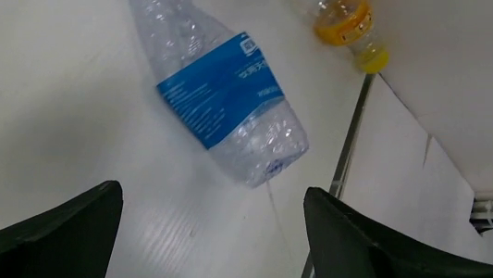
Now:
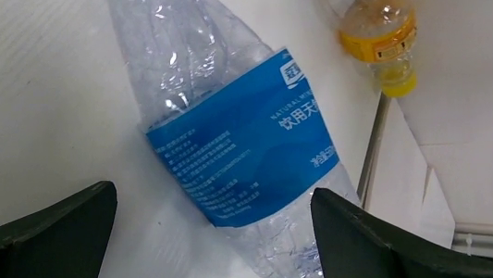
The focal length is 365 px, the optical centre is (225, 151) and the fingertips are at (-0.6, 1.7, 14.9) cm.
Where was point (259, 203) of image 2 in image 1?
[225, 121]
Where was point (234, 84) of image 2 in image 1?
[209, 54]
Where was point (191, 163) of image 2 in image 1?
[184, 101]
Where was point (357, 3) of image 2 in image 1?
[323, 3]
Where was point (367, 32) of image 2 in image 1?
[331, 23]
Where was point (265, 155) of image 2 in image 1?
[229, 93]
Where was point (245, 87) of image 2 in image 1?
[216, 56]
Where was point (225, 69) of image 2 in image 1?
[204, 47]
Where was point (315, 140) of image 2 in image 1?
[262, 82]
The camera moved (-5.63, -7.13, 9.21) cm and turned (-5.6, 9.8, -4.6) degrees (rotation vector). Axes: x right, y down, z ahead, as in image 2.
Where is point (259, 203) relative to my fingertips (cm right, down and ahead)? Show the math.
Same point in image 1: (225, 121)
Lens distortion: small
Corrected for the turn = (225, 121) rotated by (5.6, -9.8, 4.6) degrees = (166, 81)
Parallax in y = 81 - 203 = -122 px
Pixels from centre = 81 - 151 = -70 px
Depth = (focal length × move down - pixels from centre × move ahead) / parallax = (365 × (-7.13) - (-70) × 9.21) / (-122) = (-2602.45 - (-644.7)) / (-122) = -1957.75 / (-122) = 16.0 cm
Right of the camera = (x - centre x) × depth / focal length = (259 - 225) × 16.0 / 365 = 1.5 cm
Down from the camera = (y - centre y) × depth / focal length = (203 - 151) × 16.0 / 365 = 2.3 cm
From the fingertips = (right, down, depth) - fingertips = (1.5, 2.3, 16.0) - (-0.6, 1.7, 14.9) = (2.1, 0.6, 1.1) cm
Between the fingers? maybe
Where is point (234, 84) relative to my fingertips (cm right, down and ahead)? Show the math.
Same point in image 1: (209, 54)
Lens distortion: small
Corrected for the turn = (209, 54) rotated by (5.6, -9.8, 4.6) degrees = (154, 8)
Parallax in x = 154 - 234 = -80 px
Pixels from centre = 154 - 225 = -71 px
Depth = (focal length × move right - pixels from centre × move ahead) / parallax = (365 × (-5.63) - (-71) × 9.21) / (-80) = (-2054.95 - (-653.91)) / (-80) = -1401.04 / (-80) = 17.5 cm
Right of the camera = (x - centre x) × depth / focal length = (234 - 225) × 17.5 / 365 = 0.4 cm
Down from the camera = (y - centre y) × depth / focal length = (84 - 151) × 17.5 / 365 = -3.2 cm
From the fingertips = (right, down, depth) - fingertips = (0.4, -3.2, 17.5) - (-0.6, 1.7, 14.9) = (1.0, -4.9, 2.6) cm
Between the fingers? no
